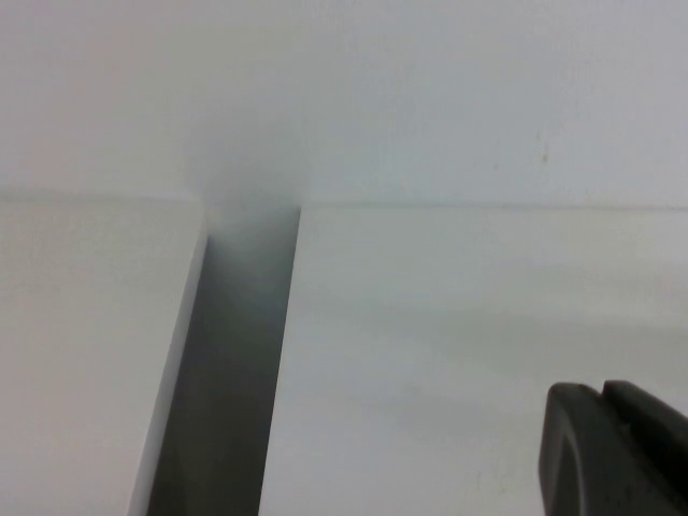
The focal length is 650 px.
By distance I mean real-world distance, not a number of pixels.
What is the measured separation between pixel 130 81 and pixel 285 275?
0.23 metres

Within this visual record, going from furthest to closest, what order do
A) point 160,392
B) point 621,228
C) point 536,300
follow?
1. point 621,228
2. point 536,300
3. point 160,392

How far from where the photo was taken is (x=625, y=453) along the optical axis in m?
0.09

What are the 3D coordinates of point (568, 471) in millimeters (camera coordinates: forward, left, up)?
(97, -34, -30)

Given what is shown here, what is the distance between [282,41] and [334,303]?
0.752ft

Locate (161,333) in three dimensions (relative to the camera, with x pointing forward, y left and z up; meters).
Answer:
(0.460, 0.126, -0.047)

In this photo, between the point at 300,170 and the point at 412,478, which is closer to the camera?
the point at 412,478

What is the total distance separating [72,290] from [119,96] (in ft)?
0.60

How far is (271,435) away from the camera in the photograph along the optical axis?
0.38 meters

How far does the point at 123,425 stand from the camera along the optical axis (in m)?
0.39

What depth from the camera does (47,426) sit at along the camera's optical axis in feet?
1.26

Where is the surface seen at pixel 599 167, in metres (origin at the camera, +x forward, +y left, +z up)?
(0.608, -0.241, 0.093)

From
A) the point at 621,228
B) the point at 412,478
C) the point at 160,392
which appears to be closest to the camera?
the point at 412,478

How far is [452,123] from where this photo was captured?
0.59 m

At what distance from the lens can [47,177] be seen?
0.61 meters

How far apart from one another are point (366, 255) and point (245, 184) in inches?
5.85

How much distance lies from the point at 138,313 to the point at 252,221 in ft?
0.61

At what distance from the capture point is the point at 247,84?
22.30 inches

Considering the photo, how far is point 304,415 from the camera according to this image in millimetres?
388

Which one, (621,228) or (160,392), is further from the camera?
(621,228)

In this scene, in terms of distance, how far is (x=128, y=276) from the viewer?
52.0 centimetres

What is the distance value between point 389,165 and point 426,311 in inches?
7.17
